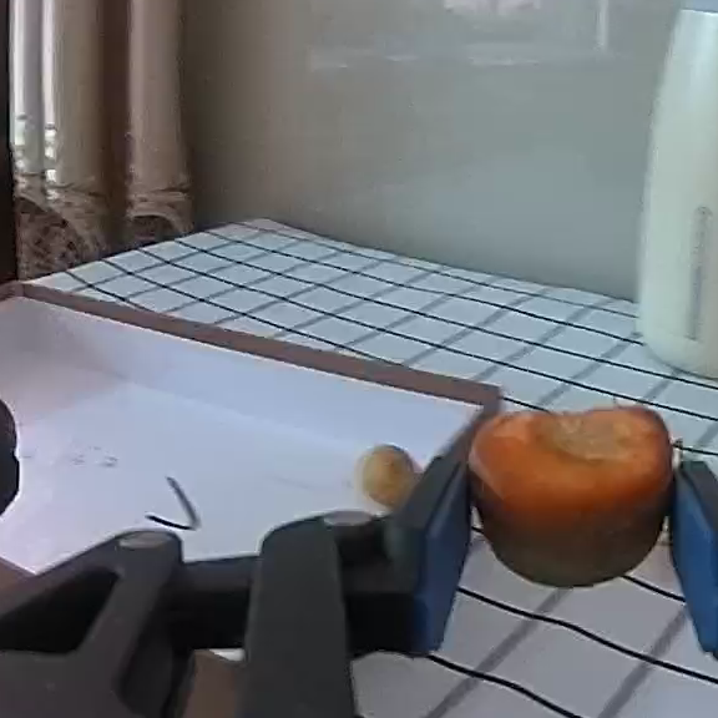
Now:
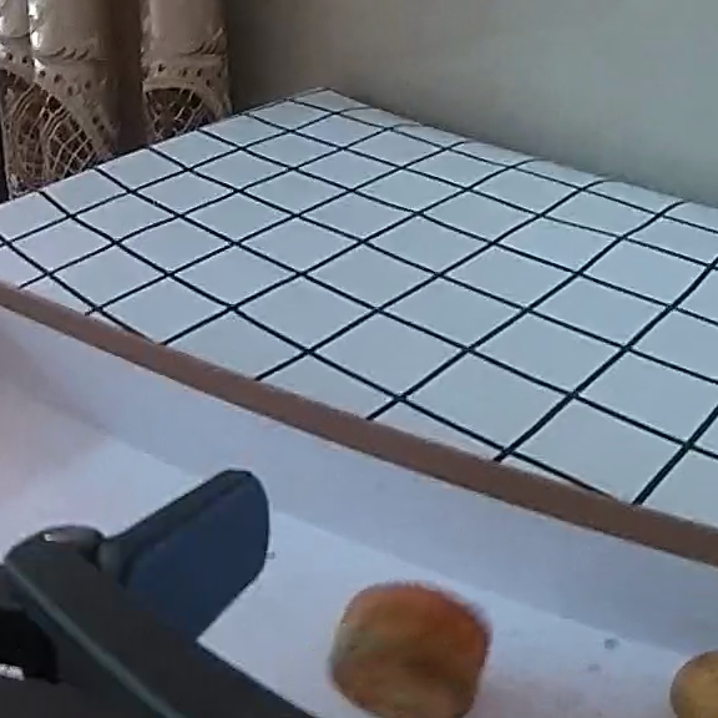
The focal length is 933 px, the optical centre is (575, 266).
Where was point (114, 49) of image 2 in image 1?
[107, 186]
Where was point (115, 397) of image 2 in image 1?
[135, 352]
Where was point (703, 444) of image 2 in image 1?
hidden
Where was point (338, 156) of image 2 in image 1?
[270, 255]
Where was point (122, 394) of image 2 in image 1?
[140, 349]
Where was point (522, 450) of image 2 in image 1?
hidden
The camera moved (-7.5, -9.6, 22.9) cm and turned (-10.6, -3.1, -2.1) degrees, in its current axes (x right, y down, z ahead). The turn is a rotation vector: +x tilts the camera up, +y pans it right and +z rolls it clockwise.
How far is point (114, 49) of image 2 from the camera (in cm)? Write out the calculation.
Match in image 1: (107, 186)
Lens distortion: too large to triangulate
Estimated depth: about 62.5 cm
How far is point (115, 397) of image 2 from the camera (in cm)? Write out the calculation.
Match in image 1: (135, 352)
Lens distortion: too large to triangulate
Estimated depth: about 27.7 cm
